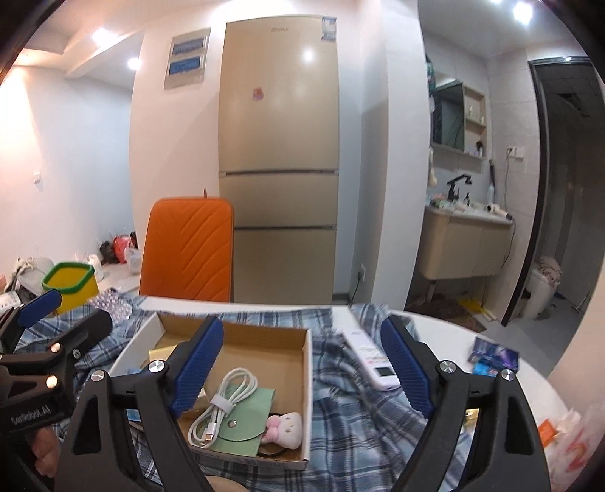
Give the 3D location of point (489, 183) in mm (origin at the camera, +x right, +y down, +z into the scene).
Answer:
(1587, -605, 1418)

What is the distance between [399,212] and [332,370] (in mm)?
994

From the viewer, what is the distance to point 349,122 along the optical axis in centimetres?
132.3

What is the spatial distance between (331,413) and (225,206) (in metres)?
0.50

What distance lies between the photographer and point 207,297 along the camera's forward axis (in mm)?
576

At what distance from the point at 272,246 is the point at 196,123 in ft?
3.38

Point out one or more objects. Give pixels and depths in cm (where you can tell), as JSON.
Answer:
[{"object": "green pouch", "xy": [246, 420], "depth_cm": 19.2}, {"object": "white remote", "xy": [373, 359], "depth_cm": 26.6}, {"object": "small pink plush", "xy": [284, 425], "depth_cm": 18.1}, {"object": "blue plaid shirt", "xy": [359, 427], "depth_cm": 19.2}, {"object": "open cardboard box", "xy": [261, 340], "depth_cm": 31.0}, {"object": "coiled white cable", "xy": [223, 401]}]

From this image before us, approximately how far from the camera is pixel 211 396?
227 mm

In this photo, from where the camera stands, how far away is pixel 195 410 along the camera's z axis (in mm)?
188

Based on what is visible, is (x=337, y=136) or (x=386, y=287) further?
(x=386, y=287)

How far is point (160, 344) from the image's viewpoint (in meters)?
0.29

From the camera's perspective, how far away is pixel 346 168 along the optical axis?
1443 mm

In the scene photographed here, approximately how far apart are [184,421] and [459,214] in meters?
1.39

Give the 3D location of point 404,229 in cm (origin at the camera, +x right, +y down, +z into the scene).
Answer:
(53.0, -13.1, 111.7)

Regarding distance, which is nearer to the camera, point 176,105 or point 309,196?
point 309,196

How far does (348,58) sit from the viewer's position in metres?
1.13

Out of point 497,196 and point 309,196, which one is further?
point 497,196

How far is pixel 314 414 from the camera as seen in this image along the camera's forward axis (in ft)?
0.71
